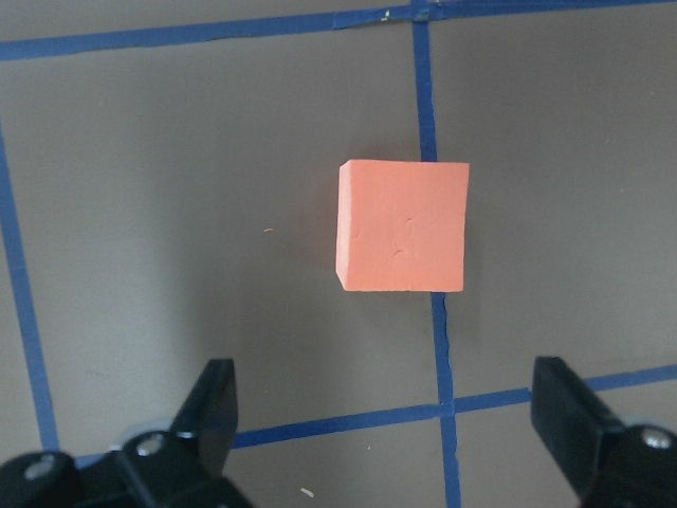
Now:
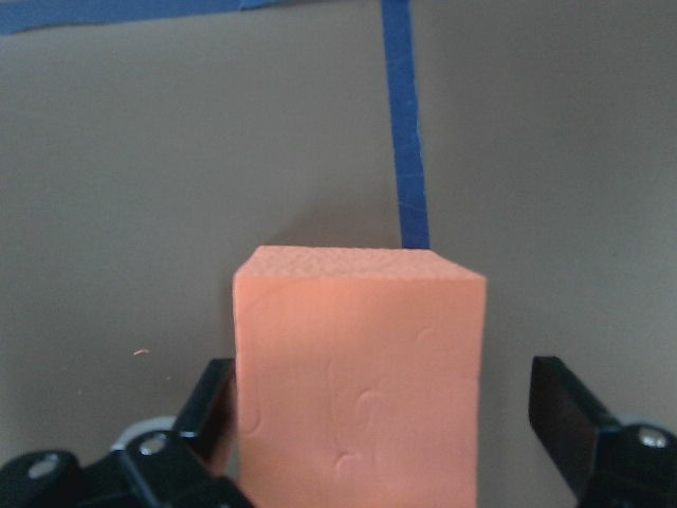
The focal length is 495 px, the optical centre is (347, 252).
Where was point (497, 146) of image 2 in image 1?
[476, 110]
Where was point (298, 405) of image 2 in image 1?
[377, 225]
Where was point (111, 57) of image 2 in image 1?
[258, 56]
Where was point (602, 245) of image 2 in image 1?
[538, 169]
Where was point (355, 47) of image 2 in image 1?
[396, 52]
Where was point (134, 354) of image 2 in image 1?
[264, 231]
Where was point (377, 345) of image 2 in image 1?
[415, 195]
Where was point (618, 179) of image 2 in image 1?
[547, 130]
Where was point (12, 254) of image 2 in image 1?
[197, 169]
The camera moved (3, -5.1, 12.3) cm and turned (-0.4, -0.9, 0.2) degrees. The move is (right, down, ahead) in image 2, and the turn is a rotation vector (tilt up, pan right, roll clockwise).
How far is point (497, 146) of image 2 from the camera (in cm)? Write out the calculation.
Match in image 1: (476, 110)
Lens distortion: small
Without the rotation = (476, 110) rotated by (0.4, 0.9, -0.2) degrees = (484, 105)
Parallax in y = 105 - 146 = -41 px
Pixels from centre = 105 - 252 = -147 px
Depth = (focal length * move down - pixels from centre * move ahead) / parallax = (495 * (-5.1) - (-147) * 12.3) / (-41) = (-2524.5 - (-1808.1)) / (-41) = -716.4 / (-41) = 17.5 cm
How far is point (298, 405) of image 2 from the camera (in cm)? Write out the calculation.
Match in image 1: (377, 225)
Lens distortion: small
Without the rotation = (377, 225) rotated by (0.4, 0.9, -0.2) degrees = (385, 221)
Parallax in y = 221 - 405 = -184 px
Pixels from centre = 221 - 252 = -31 px
Depth = (focal length * move down - pixels from centre * move ahead) / parallax = (495 * (-5.1) - (-31) * 12.3) / (-184) = (-2524.5 - (-381.3)) / (-184) = -2143.2 / (-184) = 11.6 cm
